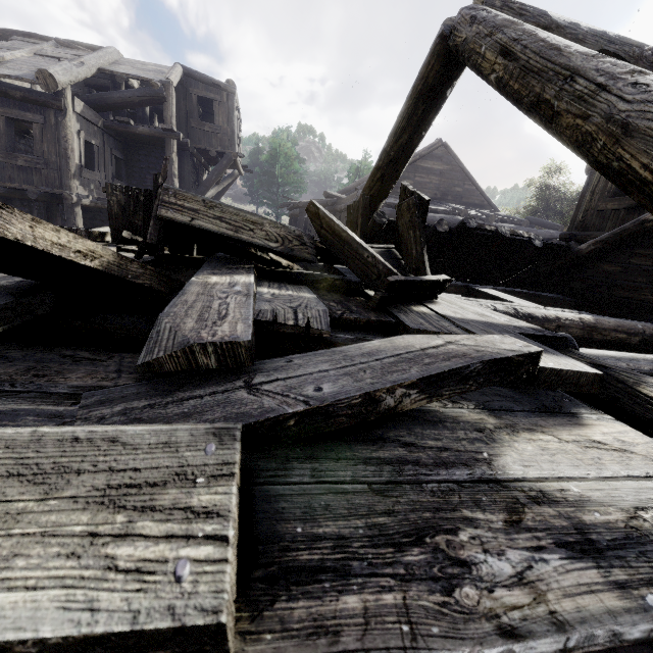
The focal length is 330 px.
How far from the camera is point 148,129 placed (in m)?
12.6

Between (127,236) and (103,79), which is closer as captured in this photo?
(127,236)

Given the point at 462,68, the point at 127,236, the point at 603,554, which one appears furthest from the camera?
the point at 462,68

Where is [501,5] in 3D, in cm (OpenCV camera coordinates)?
(180, -329, 335)

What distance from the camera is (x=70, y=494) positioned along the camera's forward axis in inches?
22.2

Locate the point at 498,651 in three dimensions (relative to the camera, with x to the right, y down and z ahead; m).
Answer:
(0.28, 0.53, 0.54)

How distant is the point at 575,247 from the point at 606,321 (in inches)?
133

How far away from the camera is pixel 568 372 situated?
1.44 metres

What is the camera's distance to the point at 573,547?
76cm

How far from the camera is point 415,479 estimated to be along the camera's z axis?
35.9 inches

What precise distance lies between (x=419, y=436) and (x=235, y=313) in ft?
2.87

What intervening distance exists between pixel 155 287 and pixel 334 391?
1.10 metres

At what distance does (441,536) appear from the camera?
2.43 feet

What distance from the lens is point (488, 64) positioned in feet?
8.86

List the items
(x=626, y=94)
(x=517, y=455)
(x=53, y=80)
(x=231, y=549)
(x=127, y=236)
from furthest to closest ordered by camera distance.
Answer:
(x=53, y=80), (x=127, y=236), (x=626, y=94), (x=517, y=455), (x=231, y=549)

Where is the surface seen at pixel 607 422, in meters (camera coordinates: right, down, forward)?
(1.25, 0.43, 1.45)

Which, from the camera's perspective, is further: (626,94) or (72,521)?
(626,94)

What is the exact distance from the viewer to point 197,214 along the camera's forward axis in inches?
82.2

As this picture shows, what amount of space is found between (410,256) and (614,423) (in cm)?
202

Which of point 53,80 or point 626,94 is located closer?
point 626,94

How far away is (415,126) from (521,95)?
2397 millimetres

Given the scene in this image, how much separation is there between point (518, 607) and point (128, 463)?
788 mm

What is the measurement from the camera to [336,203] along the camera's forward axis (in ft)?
68.3
